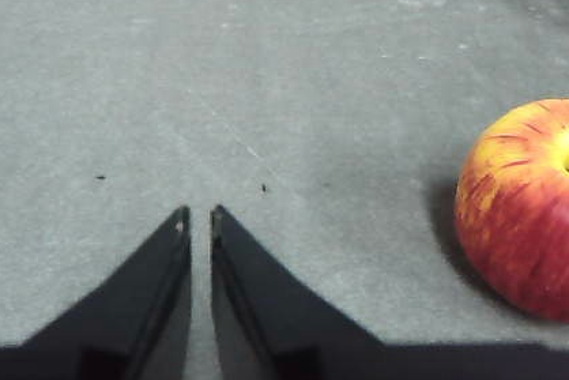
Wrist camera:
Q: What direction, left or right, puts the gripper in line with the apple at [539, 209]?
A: right
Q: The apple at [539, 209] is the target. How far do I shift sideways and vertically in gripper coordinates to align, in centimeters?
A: right by 10.7, down by 3.0
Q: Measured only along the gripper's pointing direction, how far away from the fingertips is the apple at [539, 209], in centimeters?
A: 6.9
